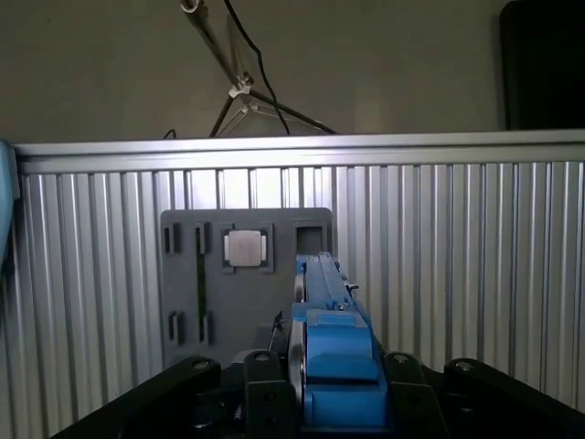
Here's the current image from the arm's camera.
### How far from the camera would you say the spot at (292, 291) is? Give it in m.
0.437

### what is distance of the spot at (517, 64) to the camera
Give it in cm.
114.5

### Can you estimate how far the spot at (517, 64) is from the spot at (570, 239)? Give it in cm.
95.8

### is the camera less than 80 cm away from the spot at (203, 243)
yes

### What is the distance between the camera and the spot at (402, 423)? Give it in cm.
8.1

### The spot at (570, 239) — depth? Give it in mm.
442

